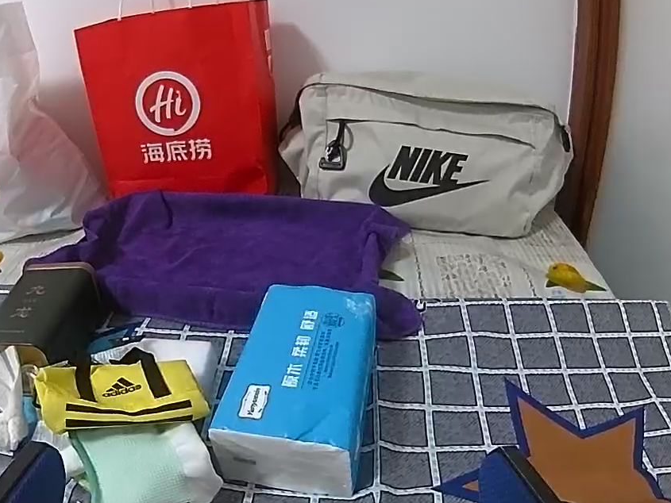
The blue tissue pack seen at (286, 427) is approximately 9.0 cm in width.
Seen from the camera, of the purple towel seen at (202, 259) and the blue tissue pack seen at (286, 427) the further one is the purple towel.
